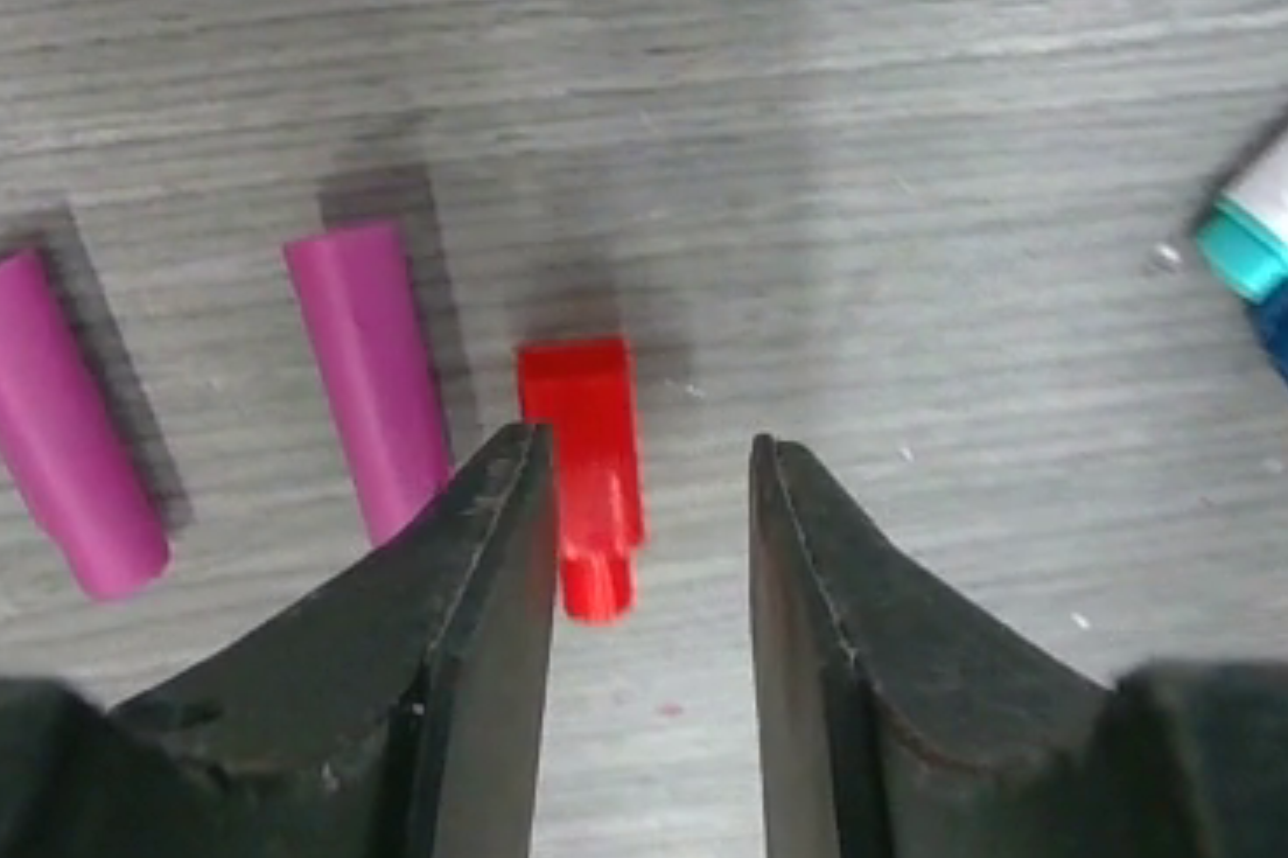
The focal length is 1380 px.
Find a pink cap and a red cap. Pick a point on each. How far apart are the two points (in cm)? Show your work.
Pink cap: pixel (8, 341), depth ≈ 14.7 cm
Red cap: pixel (575, 386), depth ≈ 15.5 cm
Difference in the image plane ≈ 6.1 cm
Depth difference = 15.5 − 14.7 = 0.8 cm
Straight-line distance = √(difference in the image plane² + depth difference²) = √(6.1² + 0.8²) = 6.2 cm
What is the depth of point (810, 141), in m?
0.16
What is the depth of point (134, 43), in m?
0.15
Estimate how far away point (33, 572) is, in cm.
16.9
